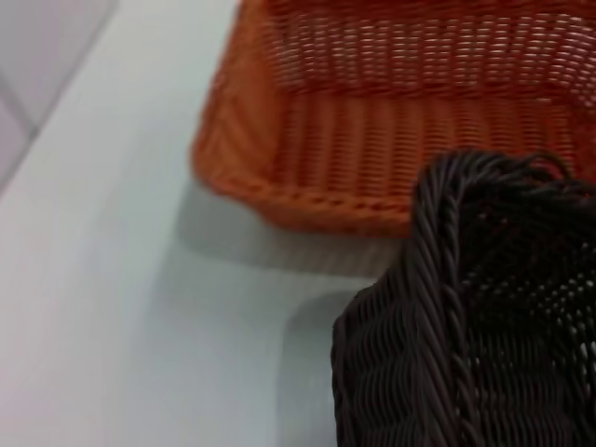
What's the depth of the point at (x=60, y=214) in this frame in millimetres?

516 mm

Guess how far the point at (x=155, y=389) is from the lens. Answer in millimetres.

414 mm

Is the point at (x=144, y=263) more distant from the camera than 690 mm?

no

For my depth test, please say which of the point at (x=453, y=125) and the point at (x=243, y=430) is the farther object.

the point at (x=453, y=125)

What's the distance between the point at (x=144, y=263) and the point at (x=155, y=389) in millimetres?

113 mm

If I'm looking through this camera, how far away is the point at (x=569, y=141) in millimetres?

524 mm

Taking depth into account, what's the distance between the point at (x=196, y=195) and the point at (x=243, y=430) in millimetres?

223 mm

